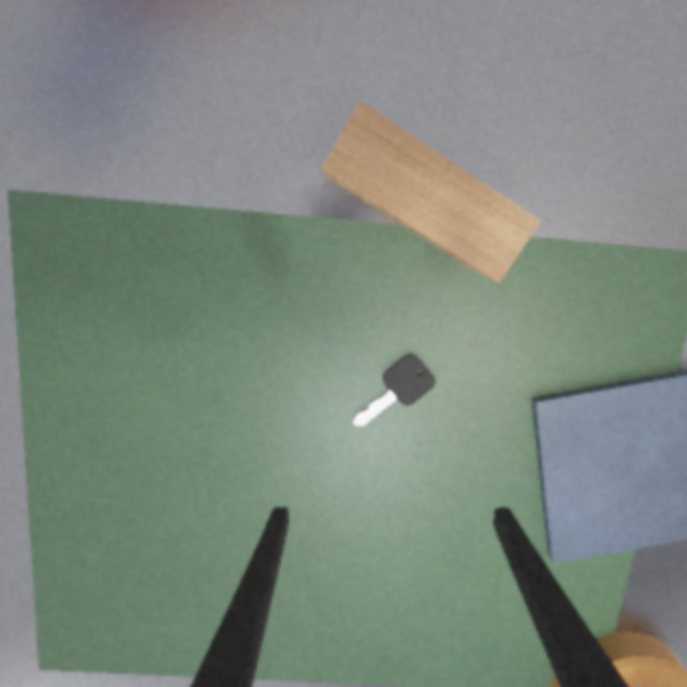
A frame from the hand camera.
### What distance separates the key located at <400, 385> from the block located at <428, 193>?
About 0.106 metres

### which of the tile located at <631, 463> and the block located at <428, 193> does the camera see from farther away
The tile

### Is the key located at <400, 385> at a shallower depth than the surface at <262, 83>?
No

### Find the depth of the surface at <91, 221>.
About 0.242 metres

